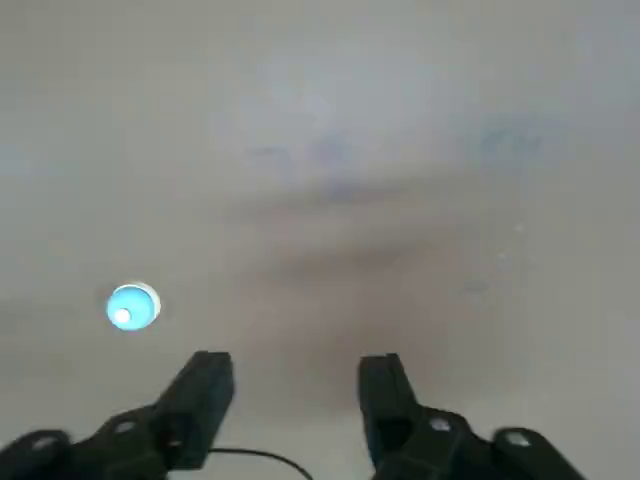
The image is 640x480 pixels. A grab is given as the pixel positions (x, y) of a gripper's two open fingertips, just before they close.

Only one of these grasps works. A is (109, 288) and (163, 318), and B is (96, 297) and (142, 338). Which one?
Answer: A

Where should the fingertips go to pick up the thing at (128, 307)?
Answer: [[113, 282], [157, 326]]

